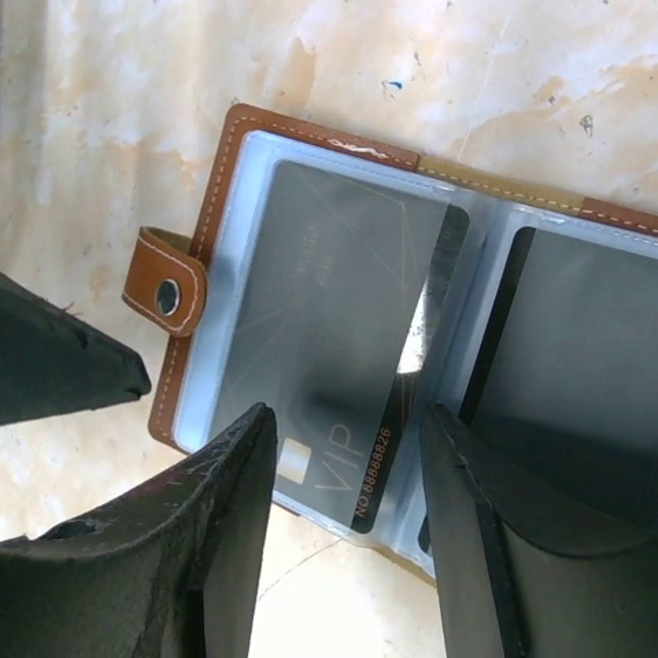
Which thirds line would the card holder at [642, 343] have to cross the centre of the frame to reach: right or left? Left
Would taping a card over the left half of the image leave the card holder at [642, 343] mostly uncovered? Yes
